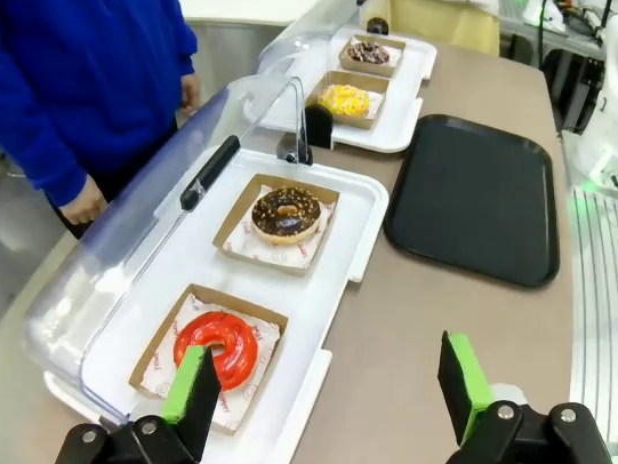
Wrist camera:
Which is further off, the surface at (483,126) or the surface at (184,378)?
The surface at (483,126)
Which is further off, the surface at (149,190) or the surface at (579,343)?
The surface at (579,343)
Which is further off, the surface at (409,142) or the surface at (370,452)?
The surface at (409,142)
